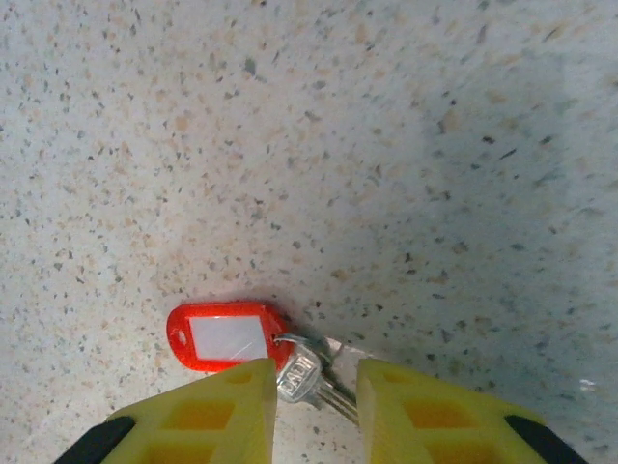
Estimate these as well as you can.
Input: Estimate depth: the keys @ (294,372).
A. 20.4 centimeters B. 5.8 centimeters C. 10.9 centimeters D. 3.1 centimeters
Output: C
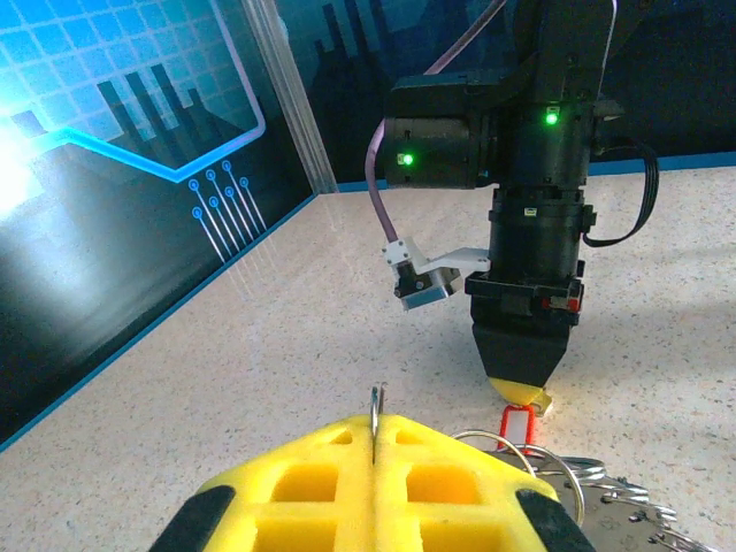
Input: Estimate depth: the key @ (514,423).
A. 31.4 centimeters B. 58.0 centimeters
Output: A
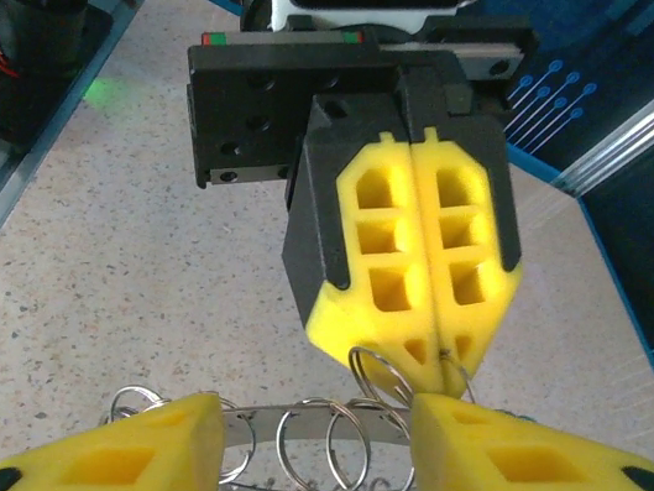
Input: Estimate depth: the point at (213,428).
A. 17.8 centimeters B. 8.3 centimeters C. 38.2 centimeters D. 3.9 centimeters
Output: B
